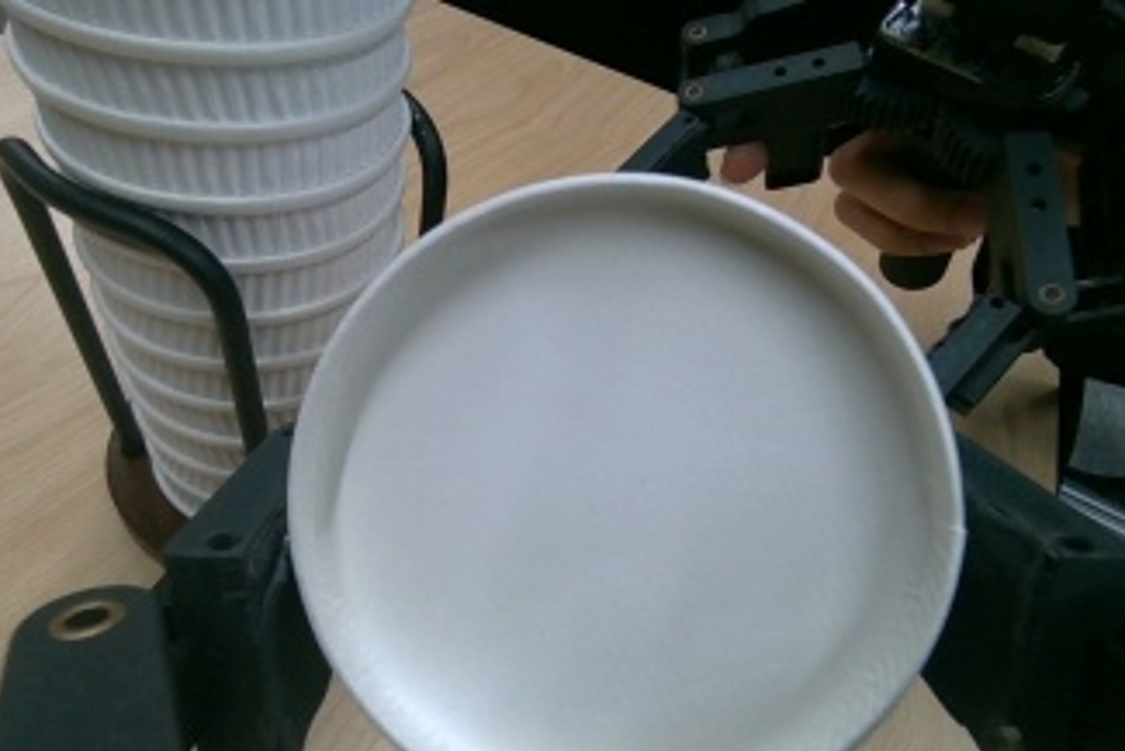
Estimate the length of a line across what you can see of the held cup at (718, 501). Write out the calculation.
True span ~ 6.5 cm
Opposite edges: (289, 501), (960, 501)
Apparent span = 960 - 289 = 671 px
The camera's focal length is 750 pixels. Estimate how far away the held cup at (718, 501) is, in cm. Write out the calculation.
Distance from the camera = focal length * true span / apparent span = 750 * 6.5 / 671 = 7.3 cm
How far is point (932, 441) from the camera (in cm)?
7.1
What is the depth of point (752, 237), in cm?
7.2
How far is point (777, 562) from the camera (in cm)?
7.5
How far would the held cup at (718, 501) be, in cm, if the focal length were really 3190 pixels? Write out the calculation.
Distance from the camera = focal length * true span / apparent span = 3190 * 6.5 / 671 = 30.9 cm
